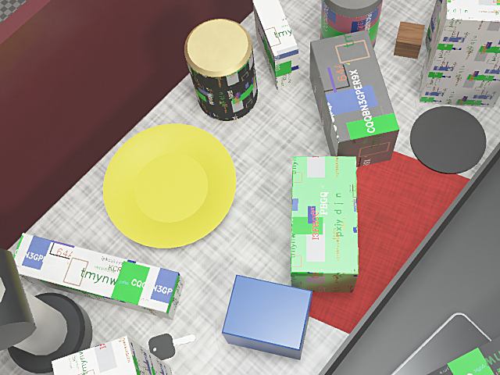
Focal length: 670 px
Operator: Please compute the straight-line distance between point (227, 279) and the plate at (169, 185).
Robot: ~0.131 metres.
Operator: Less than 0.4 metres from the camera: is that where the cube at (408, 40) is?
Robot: No.
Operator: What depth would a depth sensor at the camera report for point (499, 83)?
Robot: ~0.748 metres.
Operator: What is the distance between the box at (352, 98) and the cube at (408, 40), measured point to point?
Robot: ~0.139 metres.
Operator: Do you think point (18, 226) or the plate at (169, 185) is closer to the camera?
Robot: The plate at (169, 185).
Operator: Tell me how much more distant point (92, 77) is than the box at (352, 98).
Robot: ~0.126 metres.
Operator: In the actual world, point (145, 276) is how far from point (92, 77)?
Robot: ~0.288 metres.
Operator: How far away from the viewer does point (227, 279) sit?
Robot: ~0.742 metres.
